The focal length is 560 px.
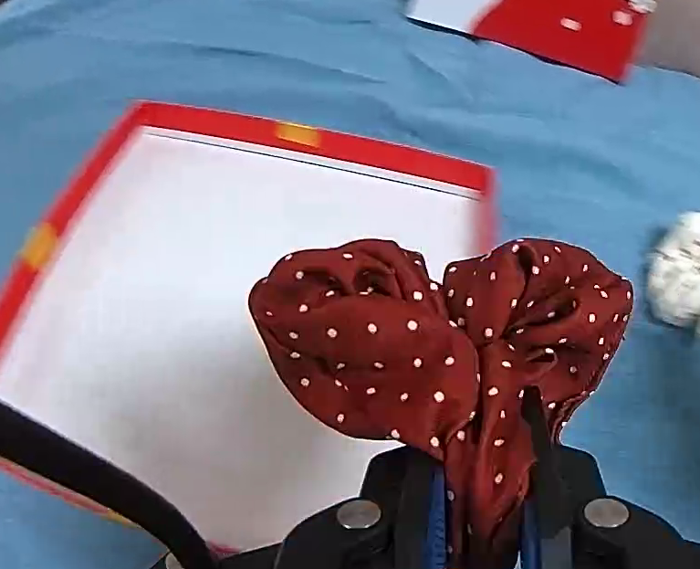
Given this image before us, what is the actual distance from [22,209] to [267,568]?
36.5 centimetres

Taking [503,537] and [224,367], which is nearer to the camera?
[503,537]

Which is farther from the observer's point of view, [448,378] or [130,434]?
[130,434]

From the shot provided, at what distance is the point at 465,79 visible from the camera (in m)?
0.47

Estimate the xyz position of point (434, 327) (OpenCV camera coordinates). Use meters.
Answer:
(0.016, 0.008, 0.105)

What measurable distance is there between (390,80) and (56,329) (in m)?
0.33

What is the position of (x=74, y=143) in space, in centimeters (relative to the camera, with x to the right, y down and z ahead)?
(-22.2, -10.4, 39.5)

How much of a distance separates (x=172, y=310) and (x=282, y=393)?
0.08m

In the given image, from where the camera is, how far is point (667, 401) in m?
0.29

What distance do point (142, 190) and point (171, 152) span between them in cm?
3.9

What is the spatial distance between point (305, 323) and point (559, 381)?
53 millimetres

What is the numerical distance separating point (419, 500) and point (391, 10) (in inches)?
21.93

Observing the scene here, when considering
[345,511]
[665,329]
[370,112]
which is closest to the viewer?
[345,511]

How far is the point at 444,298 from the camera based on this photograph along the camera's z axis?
0.12 m

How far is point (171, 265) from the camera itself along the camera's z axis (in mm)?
326

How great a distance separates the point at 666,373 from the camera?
0.980 feet

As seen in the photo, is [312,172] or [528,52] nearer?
[312,172]

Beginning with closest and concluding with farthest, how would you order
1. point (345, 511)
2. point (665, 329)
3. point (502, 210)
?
point (345, 511) → point (665, 329) → point (502, 210)

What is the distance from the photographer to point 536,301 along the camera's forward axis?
11.5 cm

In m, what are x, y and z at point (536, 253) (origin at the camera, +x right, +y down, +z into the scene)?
(0.040, -0.007, 0.117)

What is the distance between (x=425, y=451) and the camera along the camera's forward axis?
9.6 centimetres

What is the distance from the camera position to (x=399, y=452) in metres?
0.10

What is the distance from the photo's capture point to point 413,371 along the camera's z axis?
10.4 cm
